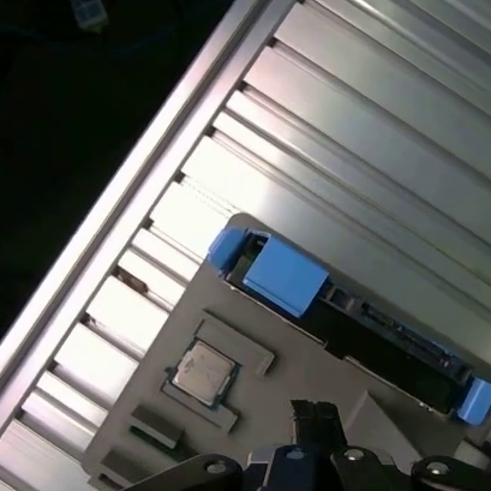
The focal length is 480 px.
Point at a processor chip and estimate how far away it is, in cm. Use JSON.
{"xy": [205, 371], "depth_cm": 31.5}
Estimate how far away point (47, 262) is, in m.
1.114
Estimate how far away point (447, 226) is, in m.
0.340
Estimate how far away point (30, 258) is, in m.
1.111
